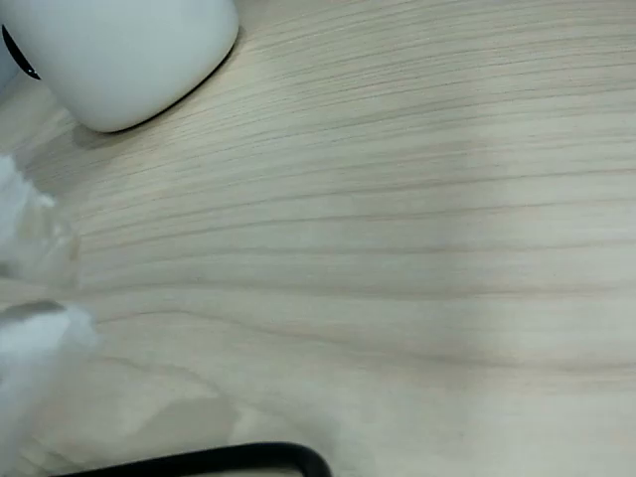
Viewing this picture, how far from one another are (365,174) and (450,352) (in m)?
0.059

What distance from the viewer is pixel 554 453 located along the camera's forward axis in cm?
8.3

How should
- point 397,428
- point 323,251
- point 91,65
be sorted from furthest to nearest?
point 91,65
point 323,251
point 397,428

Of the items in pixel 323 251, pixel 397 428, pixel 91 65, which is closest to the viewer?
pixel 397 428

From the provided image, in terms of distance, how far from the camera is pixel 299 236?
14.5 cm

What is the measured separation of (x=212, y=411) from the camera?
0.120 m

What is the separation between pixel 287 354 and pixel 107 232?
0.349 ft

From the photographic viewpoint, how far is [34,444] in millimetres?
139

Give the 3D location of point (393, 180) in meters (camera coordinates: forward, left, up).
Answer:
(0.142, -0.011, 0.017)

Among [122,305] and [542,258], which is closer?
[542,258]

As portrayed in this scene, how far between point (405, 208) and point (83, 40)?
0.481ft

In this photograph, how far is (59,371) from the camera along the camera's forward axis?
0.154 m

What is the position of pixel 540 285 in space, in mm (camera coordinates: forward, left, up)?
(105, -36, -6)

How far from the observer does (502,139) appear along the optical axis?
0.133 meters

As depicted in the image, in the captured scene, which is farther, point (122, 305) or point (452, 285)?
point (122, 305)

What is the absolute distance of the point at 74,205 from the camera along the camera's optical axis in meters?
0.226

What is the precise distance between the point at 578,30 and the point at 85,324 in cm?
16.9

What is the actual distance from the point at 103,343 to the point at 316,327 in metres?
0.070

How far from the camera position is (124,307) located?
15.9 centimetres

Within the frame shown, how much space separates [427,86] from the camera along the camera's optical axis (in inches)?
6.24

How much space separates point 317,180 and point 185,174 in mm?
60

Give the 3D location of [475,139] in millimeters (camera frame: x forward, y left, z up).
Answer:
(137, -31, 27)
